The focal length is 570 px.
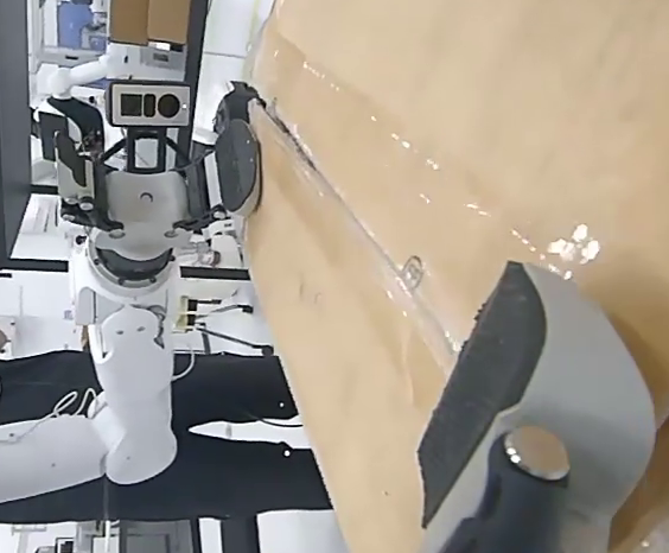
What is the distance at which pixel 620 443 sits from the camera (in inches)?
3.35

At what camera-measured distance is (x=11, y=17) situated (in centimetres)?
87.8

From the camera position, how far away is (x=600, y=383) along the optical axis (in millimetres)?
87

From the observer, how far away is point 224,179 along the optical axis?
14.71 inches

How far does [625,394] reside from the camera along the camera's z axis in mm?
87

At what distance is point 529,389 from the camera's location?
8.4 centimetres

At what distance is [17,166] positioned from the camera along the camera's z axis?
1.01 metres

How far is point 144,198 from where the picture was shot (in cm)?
37.7

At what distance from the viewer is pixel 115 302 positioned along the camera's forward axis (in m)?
0.49
